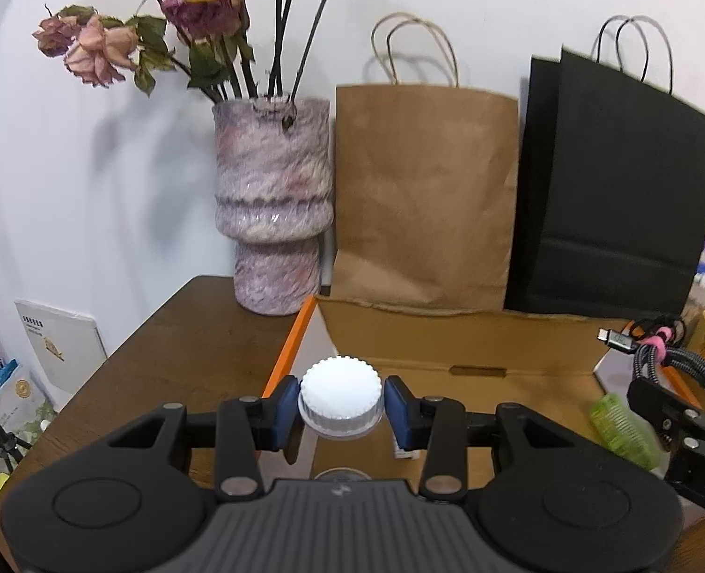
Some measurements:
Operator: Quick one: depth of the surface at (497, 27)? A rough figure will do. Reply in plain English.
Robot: The range from the camera to the surface at (497, 27) is 0.31 m.
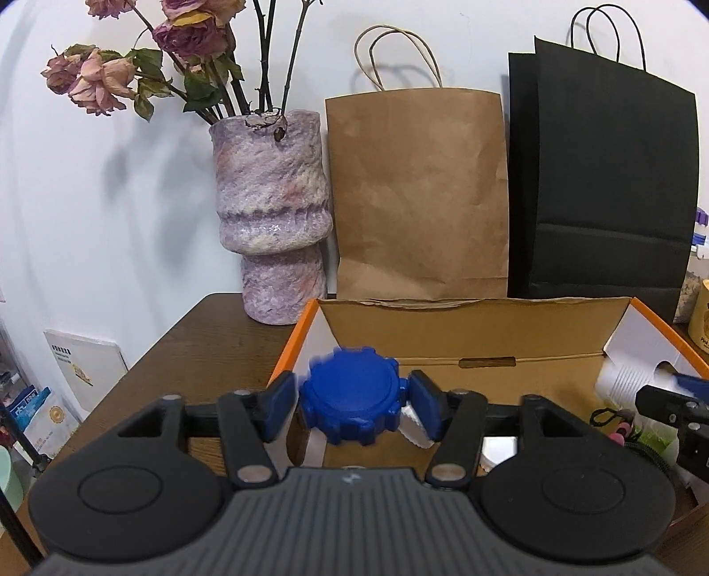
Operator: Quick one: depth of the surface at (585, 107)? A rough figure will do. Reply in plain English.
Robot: The range from the camera to the surface at (585, 107) is 0.23 m.
